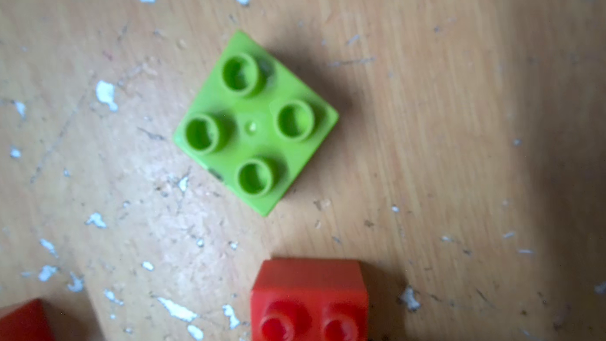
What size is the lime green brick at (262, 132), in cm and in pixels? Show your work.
Real span ~ 3.0 cm
Edge pixels: (203, 84), (304, 166)
Span in the image = sqrt((304 - 203)**2 + (166 - 84)**2) = 130 px
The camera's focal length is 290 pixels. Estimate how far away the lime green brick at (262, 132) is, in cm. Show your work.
Distance from the camera = focal length * real span / span in the image = 290 * 3.0 / 130 = 6.7 cm
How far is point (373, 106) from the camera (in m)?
0.09
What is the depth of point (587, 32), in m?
0.08
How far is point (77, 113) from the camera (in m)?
0.10
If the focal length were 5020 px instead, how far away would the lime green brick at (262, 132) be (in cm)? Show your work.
Distance from the camera = focal length * real span / span in the image = 5020 * 3.0 / 130 = 115.8 cm
